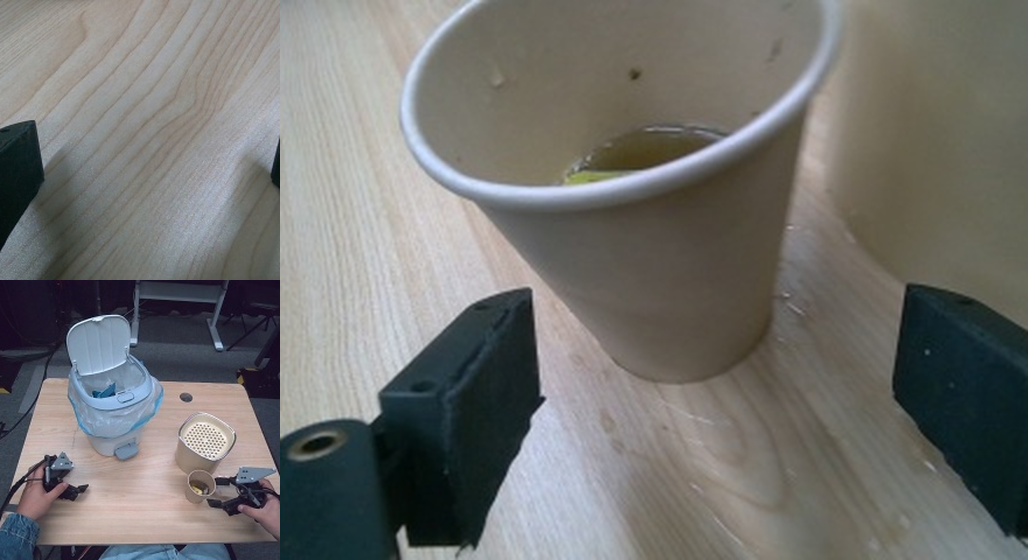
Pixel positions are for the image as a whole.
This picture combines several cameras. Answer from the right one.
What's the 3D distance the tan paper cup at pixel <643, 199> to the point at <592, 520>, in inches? 3.5 inches
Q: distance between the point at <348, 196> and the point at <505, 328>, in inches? 6.6 inches
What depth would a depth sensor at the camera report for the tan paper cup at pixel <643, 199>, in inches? 2.6 inches
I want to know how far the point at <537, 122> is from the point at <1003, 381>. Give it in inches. 4.1 inches
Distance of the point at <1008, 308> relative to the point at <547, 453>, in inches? 4.7 inches
